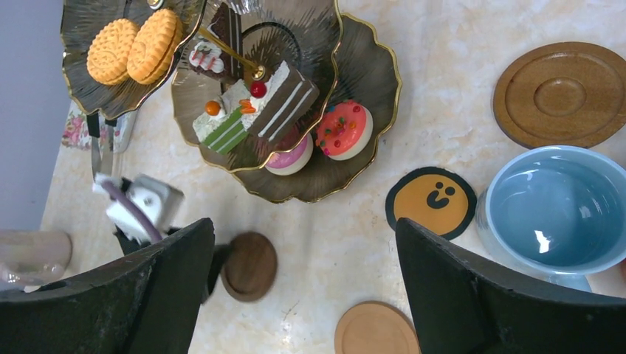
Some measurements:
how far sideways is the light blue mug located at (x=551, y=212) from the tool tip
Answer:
Right: 8.6 in
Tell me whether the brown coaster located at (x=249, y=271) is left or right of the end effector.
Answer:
Left
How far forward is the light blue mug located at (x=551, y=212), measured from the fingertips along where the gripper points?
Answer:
3.2 in
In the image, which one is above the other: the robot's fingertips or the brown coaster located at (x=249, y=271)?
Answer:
The robot's fingertips
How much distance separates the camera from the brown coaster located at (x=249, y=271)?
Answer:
16.4 in
